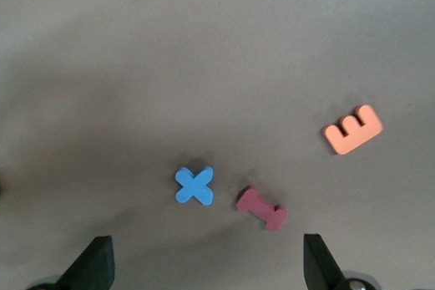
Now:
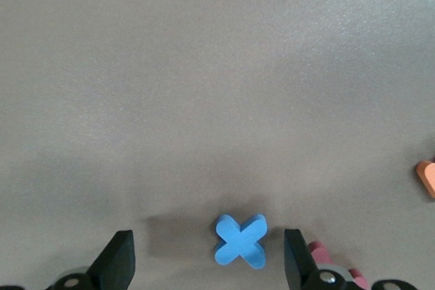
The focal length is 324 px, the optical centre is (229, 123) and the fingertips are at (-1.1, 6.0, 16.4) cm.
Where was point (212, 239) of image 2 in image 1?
[173, 185]
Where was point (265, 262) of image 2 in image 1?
[212, 199]
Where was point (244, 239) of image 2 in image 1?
[196, 183]
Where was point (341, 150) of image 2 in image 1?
[266, 118]
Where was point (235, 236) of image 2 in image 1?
[189, 181]
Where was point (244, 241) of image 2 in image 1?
[196, 185]
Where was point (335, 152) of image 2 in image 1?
[262, 119]
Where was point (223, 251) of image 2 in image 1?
[181, 193]
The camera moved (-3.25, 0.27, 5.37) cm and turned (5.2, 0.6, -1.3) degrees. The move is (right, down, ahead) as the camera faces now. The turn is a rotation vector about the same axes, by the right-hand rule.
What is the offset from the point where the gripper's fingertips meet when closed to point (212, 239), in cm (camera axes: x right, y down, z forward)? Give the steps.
Match in image 1: (173, 185)
Lens distortion: small
With the camera's turn undone = (173, 185) rotated by (-5.2, -0.6, 1.3) degrees = (166, 215)
Parallax in x = 166 - 212 = -46 px
Pixels from centre = 166 - 229 = -63 px
Depth = (focal length × move right - pixels from centre × move ahead) / parallax = (324 × (-3.25) - (-63) × 5.37) / (-46) = (-1053 - (-338.31)) / (-46) = -714.69 / (-46) = 15.5 cm
Right of the camera = (x - centre x) × depth / focal length = (212 - 229) × 15.5 / 324 = -0.8 cm
Down from the camera = (y - centre y) × depth / focal length = (239 - 123) × 15.5 / 324 = 5.5 cm
From the fingertips = (right, down, depth) - fingertips = (-0.8, 5.5, 15.5) - (-1.1, 6.0, 16.4) = (0.3, -0.5, -0.9) cm
Between the fingers? yes
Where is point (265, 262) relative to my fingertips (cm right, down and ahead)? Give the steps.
Match in image 1: (212, 199)
Lens distortion: small
With the camera's turn undone = (212, 199) rotated by (-5.2, -0.6, 1.3) degrees = (206, 230)
Parallax in x = 206 - 265 = -59 px
Pixels from centre = 206 - 229 = -23 px
Depth = (focal length × move right - pixels from centre × move ahead) / parallax = (324 × (-3.25) - (-23) × 5.37) / (-59) = (-1053 - (-123.51)) / (-59) = -929.49 / (-59) = 15.8 cm
Right of the camera = (x - centre x) × depth / focal length = (265 - 229) × 15.8 / 324 = 1.8 cm
Down from the camera = (y - centre y) × depth / focal length = (262 - 123) × 15.8 / 324 = 6.8 cm
From the fingertips = (right, down, depth) - fingertips = (1.8, 6.8, 15.8) - (-1.1, 6.0, 16.4) = (2.9, 0.8, -0.6) cm
Between the fingers? maybe
